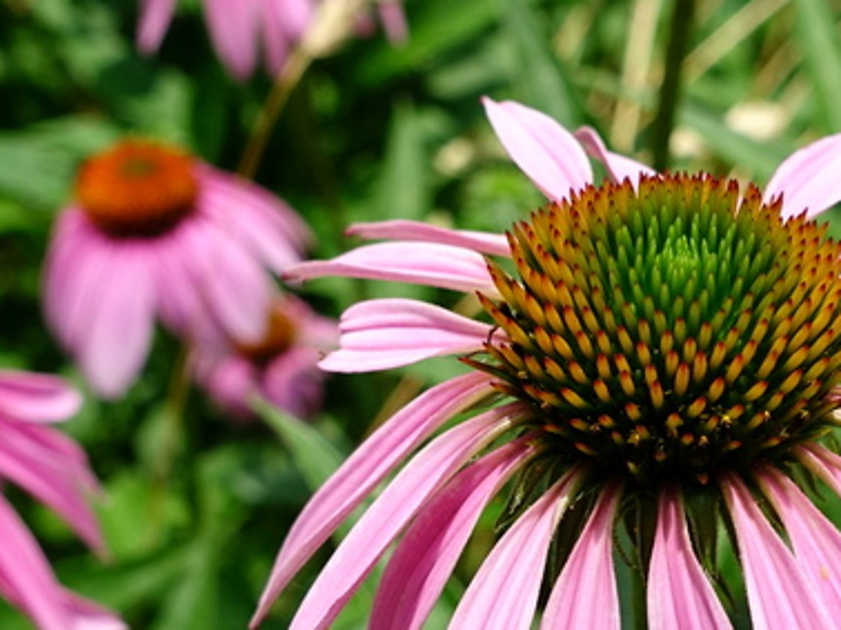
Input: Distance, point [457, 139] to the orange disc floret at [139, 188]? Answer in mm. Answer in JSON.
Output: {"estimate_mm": 83}
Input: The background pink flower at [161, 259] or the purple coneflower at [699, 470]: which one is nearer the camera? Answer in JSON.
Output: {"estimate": "purple coneflower"}
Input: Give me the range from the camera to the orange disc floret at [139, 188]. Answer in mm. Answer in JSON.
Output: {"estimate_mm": 429}
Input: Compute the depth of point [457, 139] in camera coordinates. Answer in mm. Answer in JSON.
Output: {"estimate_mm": 483}
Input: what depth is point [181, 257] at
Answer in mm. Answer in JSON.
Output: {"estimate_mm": 435}
